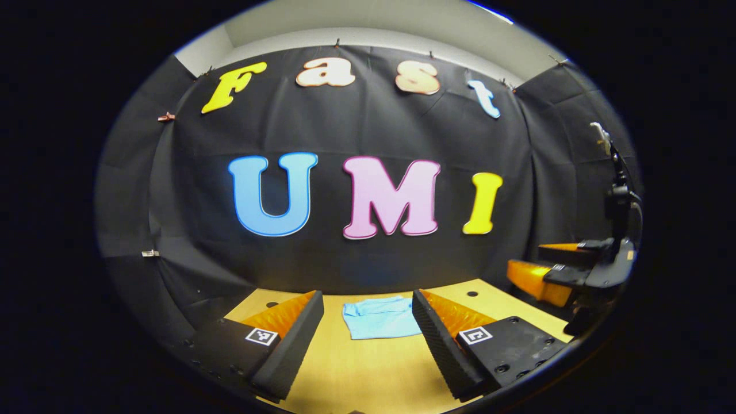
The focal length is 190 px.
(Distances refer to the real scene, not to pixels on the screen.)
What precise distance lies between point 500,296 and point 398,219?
597 millimetres

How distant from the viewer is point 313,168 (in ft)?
1.90

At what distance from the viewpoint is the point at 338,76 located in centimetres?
55.0

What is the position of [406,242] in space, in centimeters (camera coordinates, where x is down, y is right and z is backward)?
(13.3, 12.6, -66.4)

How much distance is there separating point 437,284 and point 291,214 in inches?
26.50

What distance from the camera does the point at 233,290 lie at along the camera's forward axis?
555mm

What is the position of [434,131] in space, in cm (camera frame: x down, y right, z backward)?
(-35.1, 24.3, -63.5)

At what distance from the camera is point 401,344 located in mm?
397

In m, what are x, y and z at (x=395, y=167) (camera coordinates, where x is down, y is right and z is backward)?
(-0.172, 0.083, -0.625)

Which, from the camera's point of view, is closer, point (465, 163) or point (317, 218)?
point (317, 218)

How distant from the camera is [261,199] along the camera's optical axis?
546 mm

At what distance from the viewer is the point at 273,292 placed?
0.66 meters

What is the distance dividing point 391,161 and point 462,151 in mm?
313

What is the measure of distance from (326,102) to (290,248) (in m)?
0.61

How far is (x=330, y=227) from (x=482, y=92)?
1.05m

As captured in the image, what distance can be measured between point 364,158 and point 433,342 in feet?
1.97

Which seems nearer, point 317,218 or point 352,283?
point 317,218

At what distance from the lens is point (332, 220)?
23.83 inches

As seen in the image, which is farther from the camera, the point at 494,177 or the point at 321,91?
the point at 494,177

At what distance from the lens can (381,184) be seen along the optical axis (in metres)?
0.62

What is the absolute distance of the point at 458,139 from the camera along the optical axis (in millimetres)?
653
